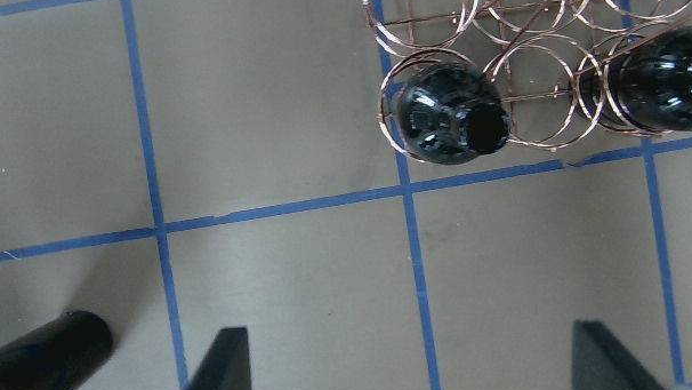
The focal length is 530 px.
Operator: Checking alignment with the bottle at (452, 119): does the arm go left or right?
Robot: Right.
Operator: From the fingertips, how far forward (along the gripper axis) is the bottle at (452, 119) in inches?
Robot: Around 5.1 in.
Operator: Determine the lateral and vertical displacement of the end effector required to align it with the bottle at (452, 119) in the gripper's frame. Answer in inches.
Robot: 1.3 in to the right, 2.1 in up.
